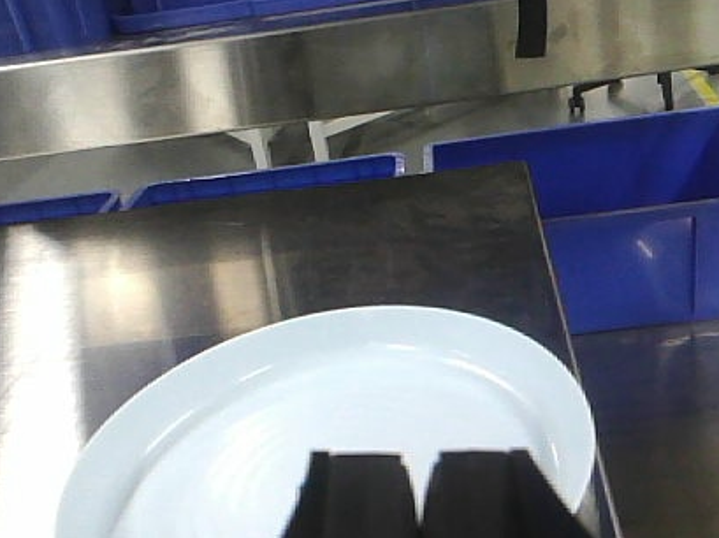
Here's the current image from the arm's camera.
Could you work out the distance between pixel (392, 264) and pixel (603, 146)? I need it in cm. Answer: 95.5
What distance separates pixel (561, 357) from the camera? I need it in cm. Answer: 36.4
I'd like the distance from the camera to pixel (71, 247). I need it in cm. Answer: 56.7
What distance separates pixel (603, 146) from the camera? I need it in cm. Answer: 133.5
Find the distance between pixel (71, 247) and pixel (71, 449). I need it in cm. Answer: 22.6
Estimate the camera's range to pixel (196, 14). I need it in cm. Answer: 68.5
